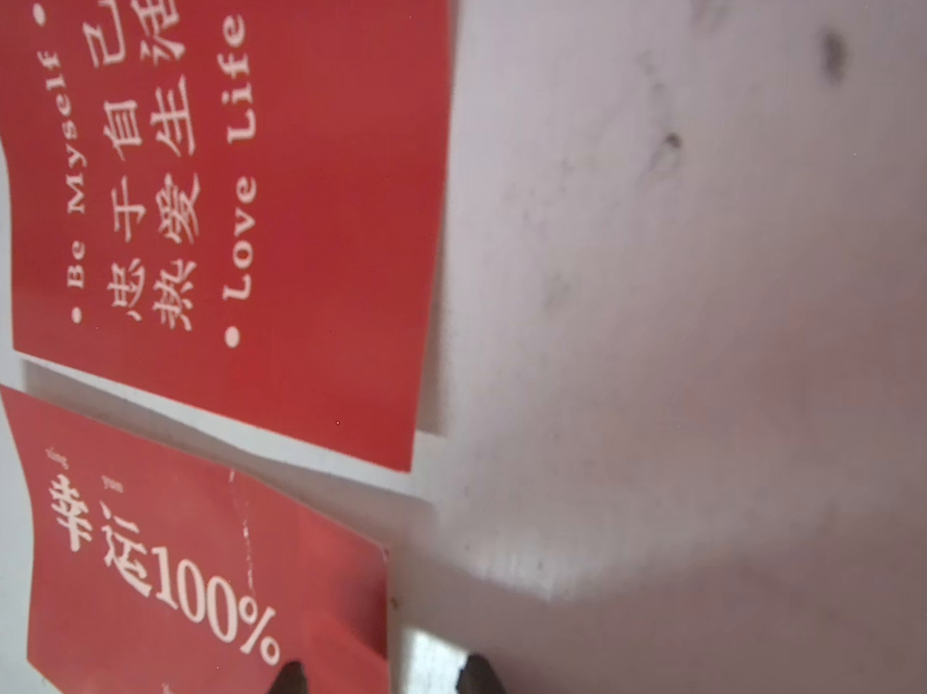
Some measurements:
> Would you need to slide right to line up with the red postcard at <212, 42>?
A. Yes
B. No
B
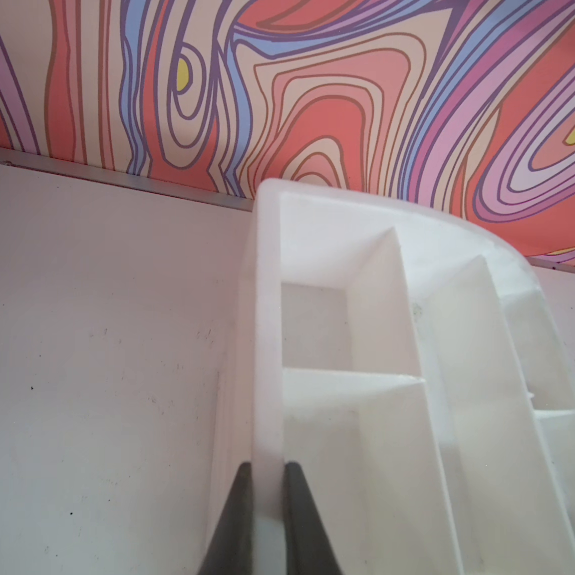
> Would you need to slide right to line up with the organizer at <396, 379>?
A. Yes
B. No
A
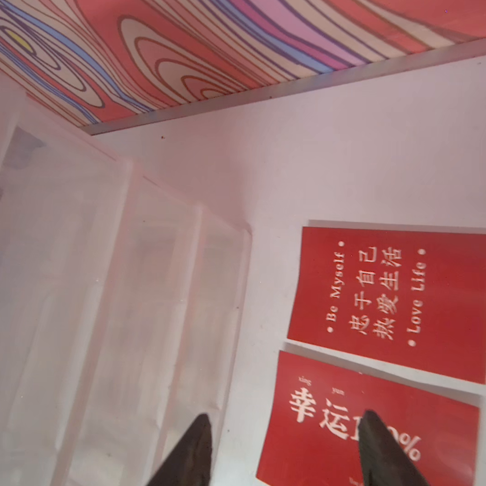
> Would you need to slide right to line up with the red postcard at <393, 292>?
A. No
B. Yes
B
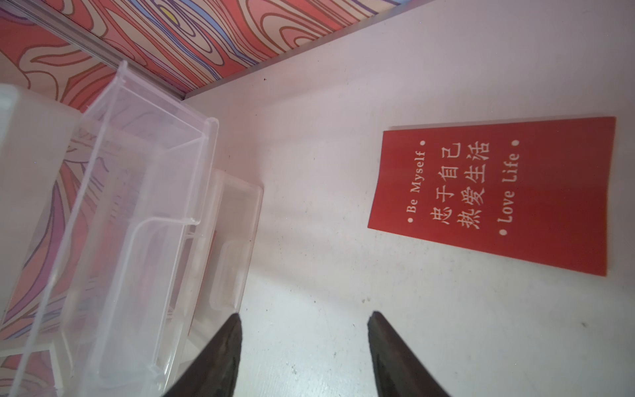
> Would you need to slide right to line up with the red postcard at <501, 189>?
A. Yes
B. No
A
